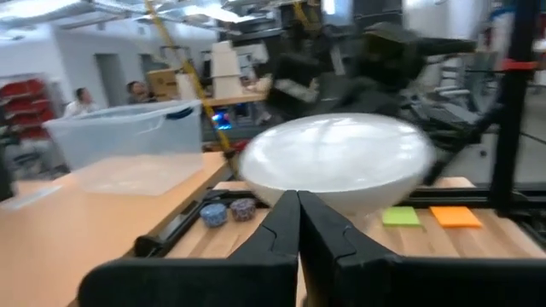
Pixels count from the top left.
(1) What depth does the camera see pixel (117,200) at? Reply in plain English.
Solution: Close to 82.7 cm.
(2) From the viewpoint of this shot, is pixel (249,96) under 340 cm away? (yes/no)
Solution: Yes
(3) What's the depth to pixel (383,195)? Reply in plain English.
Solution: Approximately 12.4 cm.
